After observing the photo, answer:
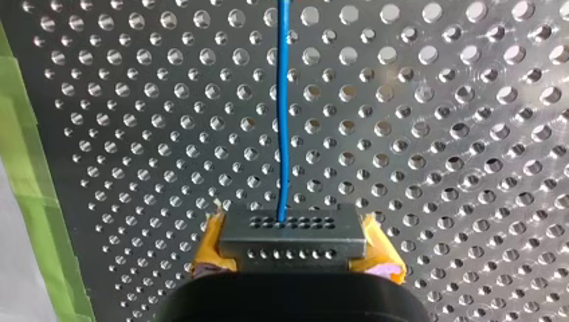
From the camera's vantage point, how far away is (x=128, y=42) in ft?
0.789

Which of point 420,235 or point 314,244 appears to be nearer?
point 314,244

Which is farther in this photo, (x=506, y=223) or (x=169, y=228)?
(x=169, y=228)

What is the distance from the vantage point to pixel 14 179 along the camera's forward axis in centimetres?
31.1

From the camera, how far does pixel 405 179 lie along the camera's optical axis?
0.240 meters

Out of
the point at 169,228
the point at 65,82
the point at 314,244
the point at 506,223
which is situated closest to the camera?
the point at 314,244

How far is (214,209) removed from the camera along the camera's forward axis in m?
0.283

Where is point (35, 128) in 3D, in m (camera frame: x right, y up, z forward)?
(-0.175, 0.031, 0.283)

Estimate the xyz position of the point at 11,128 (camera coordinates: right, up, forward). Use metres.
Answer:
(-0.195, 0.031, 0.288)

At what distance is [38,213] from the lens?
32.3cm

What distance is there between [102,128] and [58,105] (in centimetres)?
3.4

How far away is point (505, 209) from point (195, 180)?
194 millimetres

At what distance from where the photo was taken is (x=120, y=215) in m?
0.305

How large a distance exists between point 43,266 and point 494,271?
0.357 metres

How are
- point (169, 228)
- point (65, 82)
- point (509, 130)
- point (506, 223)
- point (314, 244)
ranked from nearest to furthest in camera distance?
point (314, 244) → point (509, 130) → point (506, 223) → point (65, 82) → point (169, 228)

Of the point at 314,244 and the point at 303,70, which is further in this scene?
the point at 303,70

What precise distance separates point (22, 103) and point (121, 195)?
0.089 metres

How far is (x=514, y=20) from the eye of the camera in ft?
0.625

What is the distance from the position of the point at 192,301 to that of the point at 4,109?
280 millimetres

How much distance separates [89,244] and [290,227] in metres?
0.267

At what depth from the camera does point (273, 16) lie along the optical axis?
0.699 ft

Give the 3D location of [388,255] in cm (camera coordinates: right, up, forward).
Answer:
(2.9, -2.4, 11.5)

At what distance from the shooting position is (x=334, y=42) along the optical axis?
0.697 ft
